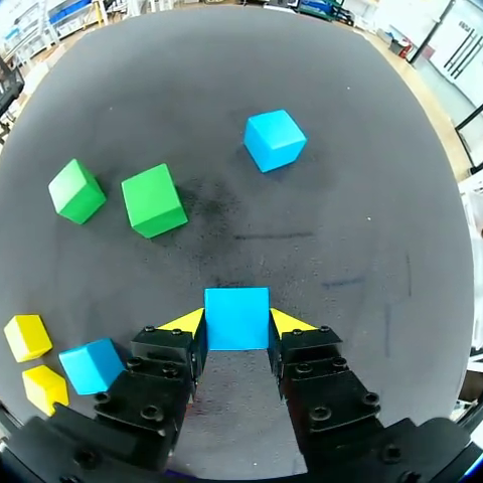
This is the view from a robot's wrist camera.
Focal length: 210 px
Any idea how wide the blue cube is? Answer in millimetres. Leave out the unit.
29

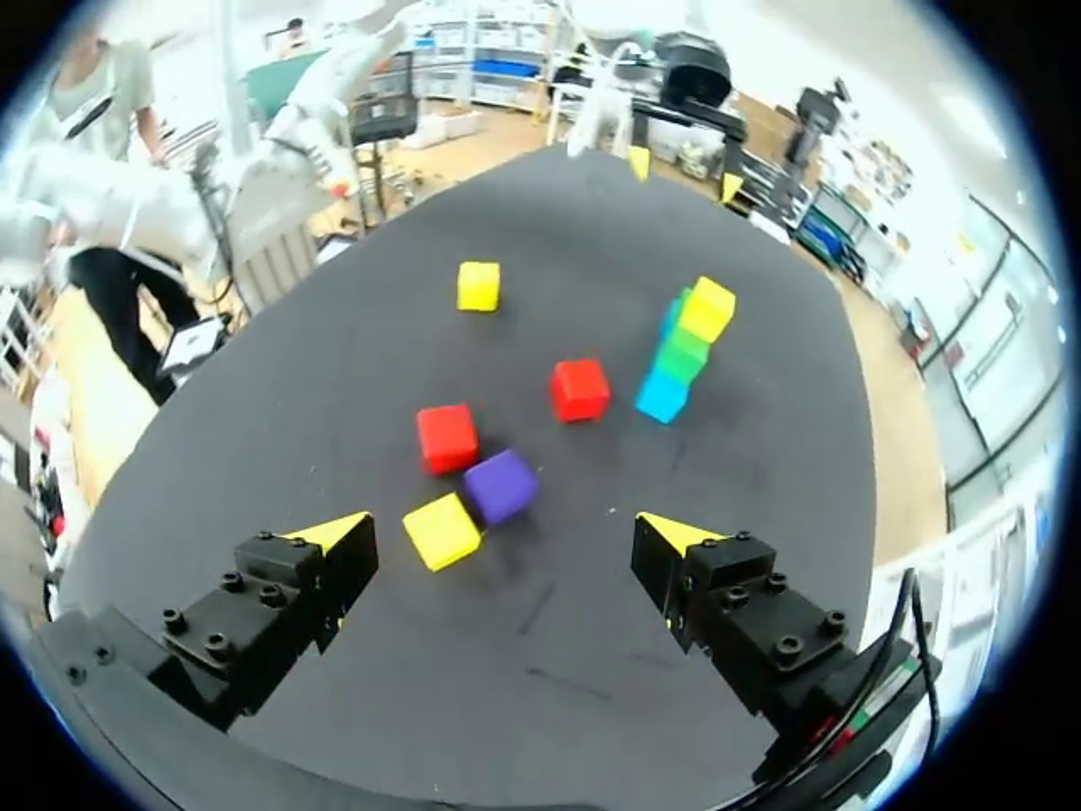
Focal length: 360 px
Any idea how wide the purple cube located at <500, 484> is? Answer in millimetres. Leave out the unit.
36

